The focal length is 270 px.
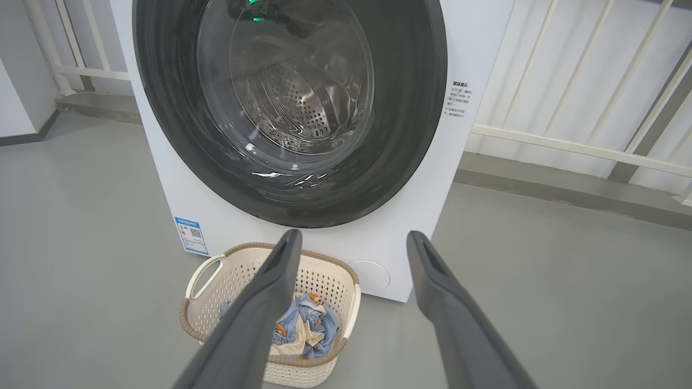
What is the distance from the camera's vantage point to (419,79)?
325 millimetres

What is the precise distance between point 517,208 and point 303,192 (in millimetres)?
959

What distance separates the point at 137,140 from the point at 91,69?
601 millimetres

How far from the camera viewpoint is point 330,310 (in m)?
0.55

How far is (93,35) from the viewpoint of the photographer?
1.30 meters

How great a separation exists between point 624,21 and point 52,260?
6.234 ft

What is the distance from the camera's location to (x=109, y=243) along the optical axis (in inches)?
27.54

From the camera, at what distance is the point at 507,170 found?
1.20m

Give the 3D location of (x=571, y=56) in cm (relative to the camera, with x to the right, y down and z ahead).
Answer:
(84.9, -51.5, 96.0)

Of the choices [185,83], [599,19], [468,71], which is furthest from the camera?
[599,19]

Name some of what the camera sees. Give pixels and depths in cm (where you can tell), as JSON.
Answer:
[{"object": "white railing", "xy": [583, 146], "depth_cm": 107.6}, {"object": "door", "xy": [411, 125], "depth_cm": 35.4}, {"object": "basket", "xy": [237, 280]}]

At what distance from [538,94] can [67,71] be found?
2.35m

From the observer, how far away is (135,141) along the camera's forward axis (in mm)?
1231

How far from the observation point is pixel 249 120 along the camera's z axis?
0.49 meters

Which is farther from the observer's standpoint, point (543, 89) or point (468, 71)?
point (543, 89)

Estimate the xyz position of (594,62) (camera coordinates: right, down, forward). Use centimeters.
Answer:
(93.4, -49.3, 95.2)

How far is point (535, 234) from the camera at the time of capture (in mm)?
912

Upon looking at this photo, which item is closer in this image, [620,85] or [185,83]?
[185,83]
